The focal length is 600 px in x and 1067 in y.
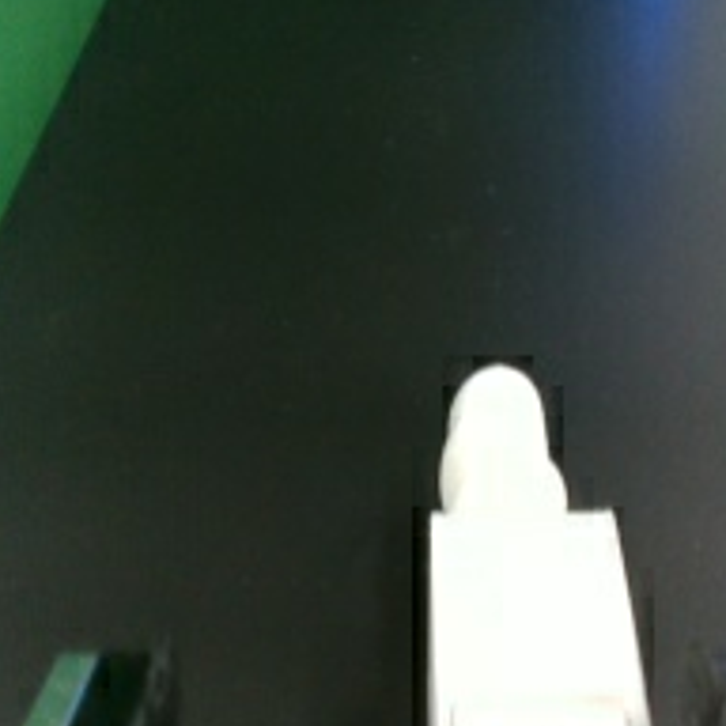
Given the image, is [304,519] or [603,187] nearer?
[304,519]

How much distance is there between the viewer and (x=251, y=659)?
125mm

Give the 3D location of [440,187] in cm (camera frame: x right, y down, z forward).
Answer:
(2.5, -3.2, 19.1)

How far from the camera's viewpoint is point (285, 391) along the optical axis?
157 millimetres

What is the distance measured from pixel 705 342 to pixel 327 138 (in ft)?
0.40

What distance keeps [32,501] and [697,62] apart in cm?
22.7

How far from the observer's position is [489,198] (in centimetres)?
18.7

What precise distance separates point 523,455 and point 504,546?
0.68 inches

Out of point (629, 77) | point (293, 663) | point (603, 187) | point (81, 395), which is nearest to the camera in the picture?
point (293, 663)

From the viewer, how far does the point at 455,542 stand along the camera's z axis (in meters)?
0.10

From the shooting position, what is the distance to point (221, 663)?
4.92 inches

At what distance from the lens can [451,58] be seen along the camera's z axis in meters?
0.23

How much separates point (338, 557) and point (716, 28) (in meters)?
0.19

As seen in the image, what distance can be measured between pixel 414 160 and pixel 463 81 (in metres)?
0.03

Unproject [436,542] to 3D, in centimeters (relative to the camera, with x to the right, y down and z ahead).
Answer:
(1.2, 1.6, 9.6)

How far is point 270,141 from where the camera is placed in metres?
0.21

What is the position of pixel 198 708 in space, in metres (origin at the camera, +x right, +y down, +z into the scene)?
(-0.033, 0.039, 0.121)

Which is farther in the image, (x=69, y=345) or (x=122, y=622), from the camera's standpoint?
(x=69, y=345)

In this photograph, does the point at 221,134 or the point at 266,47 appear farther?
the point at 266,47

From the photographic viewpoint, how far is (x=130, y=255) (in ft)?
0.61

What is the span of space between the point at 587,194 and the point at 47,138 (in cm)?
18.6

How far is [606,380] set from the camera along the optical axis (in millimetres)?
151

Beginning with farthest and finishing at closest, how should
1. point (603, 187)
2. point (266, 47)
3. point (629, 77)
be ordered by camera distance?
point (266, 47) > point (629, 77) > point (603, 187)
